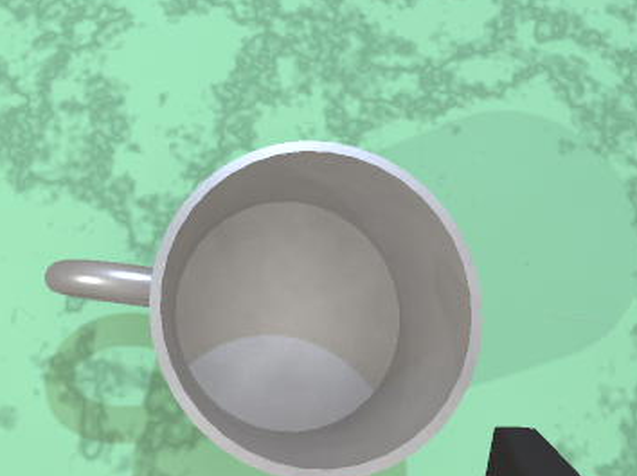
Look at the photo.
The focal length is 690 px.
finger alignment to pixel (636, 38): Right by 174 mm, up by 20 mm
fingertip approach distance the mug: 134 mm
pixel (636, 38) distance along gripper axis: 209 mm
